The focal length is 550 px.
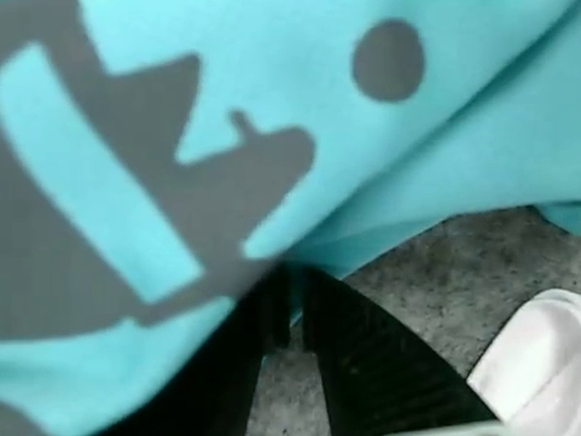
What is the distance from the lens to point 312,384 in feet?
0.419

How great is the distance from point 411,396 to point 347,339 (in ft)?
0.059

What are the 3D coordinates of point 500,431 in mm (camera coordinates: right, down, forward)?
(29, 30, 77)

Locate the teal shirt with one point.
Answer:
(176, 18)

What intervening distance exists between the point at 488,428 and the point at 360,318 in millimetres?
33

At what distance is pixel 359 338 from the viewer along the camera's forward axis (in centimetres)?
10.1

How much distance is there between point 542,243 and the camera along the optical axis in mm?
128

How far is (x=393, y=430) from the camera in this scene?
79mm

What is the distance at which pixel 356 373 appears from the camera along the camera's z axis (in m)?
0.092

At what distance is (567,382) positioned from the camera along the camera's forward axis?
0.439 feet

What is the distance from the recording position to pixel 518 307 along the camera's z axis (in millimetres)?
130

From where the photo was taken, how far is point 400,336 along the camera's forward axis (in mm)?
101

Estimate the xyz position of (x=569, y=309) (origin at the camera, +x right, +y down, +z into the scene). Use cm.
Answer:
(6.7, 2.2, 13.1)

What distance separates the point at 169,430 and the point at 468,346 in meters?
0.077

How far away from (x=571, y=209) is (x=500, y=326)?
3.2cm
